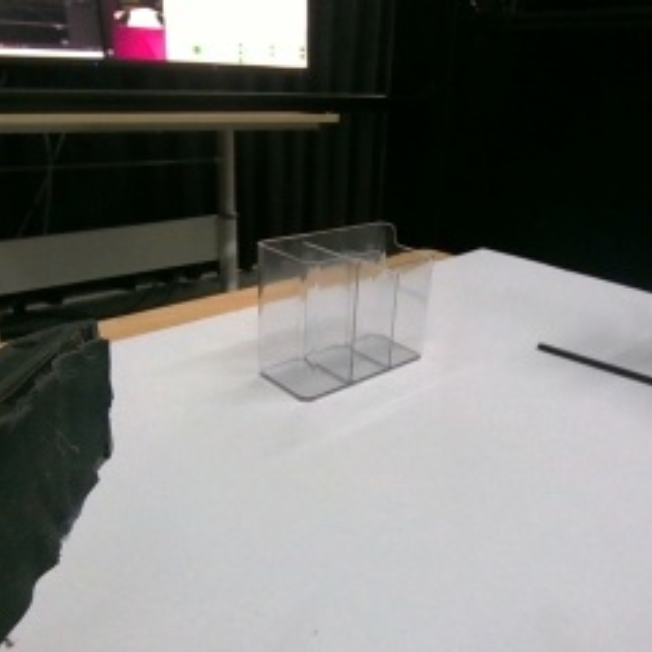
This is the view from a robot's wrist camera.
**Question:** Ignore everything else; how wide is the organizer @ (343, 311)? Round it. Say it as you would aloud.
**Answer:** thirteen centimetres

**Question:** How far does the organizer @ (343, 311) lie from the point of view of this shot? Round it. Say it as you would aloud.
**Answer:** forty-one centimetres

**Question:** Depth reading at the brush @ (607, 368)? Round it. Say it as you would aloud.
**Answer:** forty-nine centimetres

